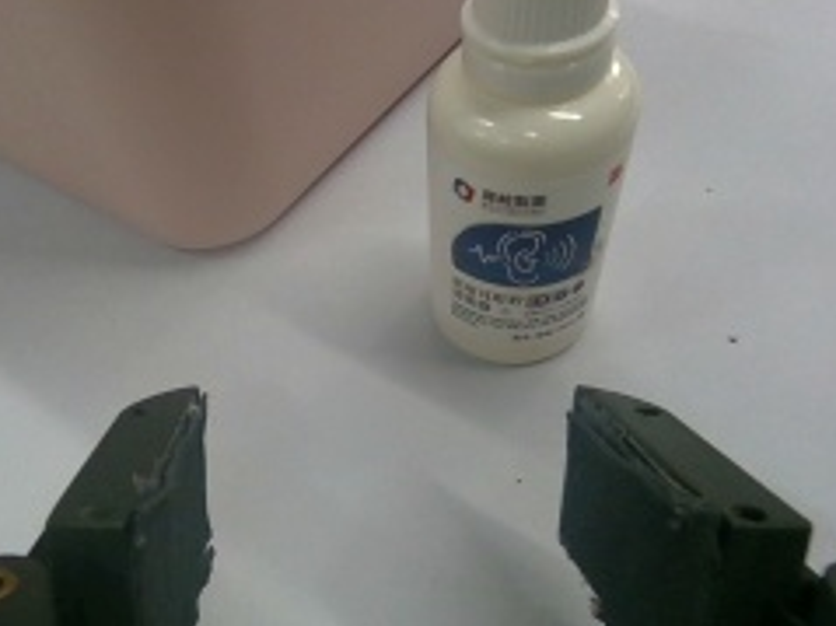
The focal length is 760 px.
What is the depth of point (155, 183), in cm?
15.1
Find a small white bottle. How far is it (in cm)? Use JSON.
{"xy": [536, 92], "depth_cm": 10.0}
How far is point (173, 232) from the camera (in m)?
0.162
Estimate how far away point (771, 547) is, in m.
0.066
